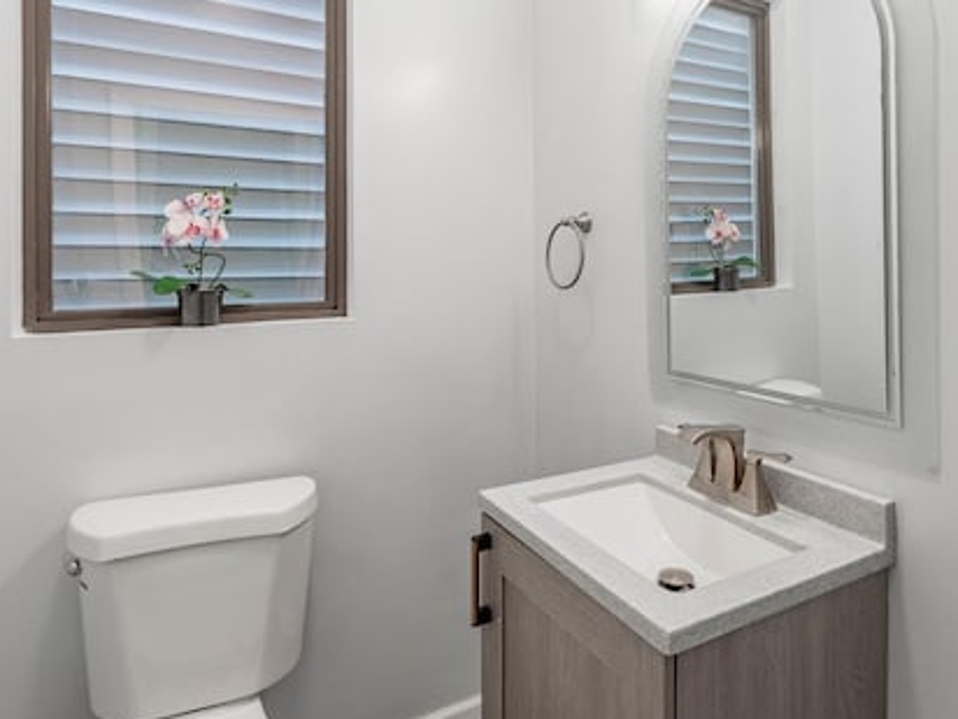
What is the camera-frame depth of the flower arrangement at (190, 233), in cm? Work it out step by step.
Edge pixels: (223, 186), (223, 293)
Physical size across the view ~ 23.3 cm
Apparent size = 293 - 186 = 107 px
Focal length ~ 640 px
Distance = focal length * physical size / apparent size = 640 * 23.3 / 107 = 139.4 cm
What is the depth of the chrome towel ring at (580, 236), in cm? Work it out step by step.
Edge pixels: (573, 214), (559, 291)
Physical size across the view ~ 19.4 cm
Apparent size = sqrt((573 - 559)**2 + (291 - 214)**2) = 78 px
Distance = focal length * physical size / apparent size = 640 * 19.4 / 78 = 159.2 cm
